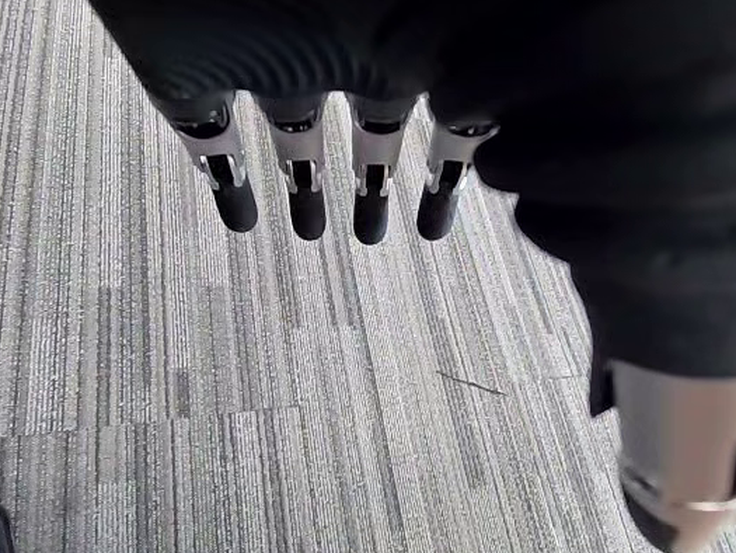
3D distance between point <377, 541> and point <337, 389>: 16.8 cm
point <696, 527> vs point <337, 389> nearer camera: point <696, 527>
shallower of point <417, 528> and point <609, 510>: point <417, 528>
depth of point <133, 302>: 44.1 cm
